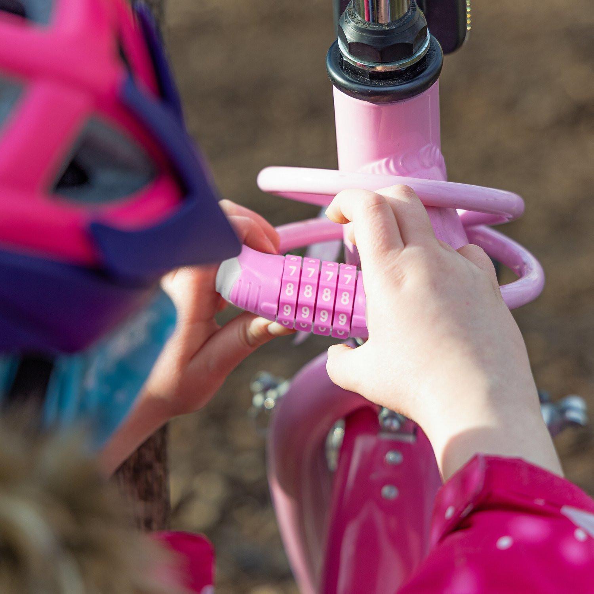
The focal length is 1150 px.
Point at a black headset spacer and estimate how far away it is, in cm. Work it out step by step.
Position in the image: (385, 79)
Edge pixels: (331, 79), (440, 72)
Apparent size = √((440 − 331)² + (79 − 72)²) = 109 px
Actual size ≈ 4.3 cm
Depth = focal length × actual size / apparent size = 1150 × 4.3 / 109 = 45.4 cm
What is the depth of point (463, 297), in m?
0.417
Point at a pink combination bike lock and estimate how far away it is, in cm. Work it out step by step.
Position in the image: (296, 292)
Edge pixels: (219, 271), (364, 310)
Apparent size = √((364 − 219)² + (310 − 271)²) = 150 px
Actual size ≈ 5.8 cm
Depth = focal length × actual size / apparent size = 1150 × 5.8 / 150 = 44.5 cm
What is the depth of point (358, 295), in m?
0.433
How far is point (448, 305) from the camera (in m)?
0.412
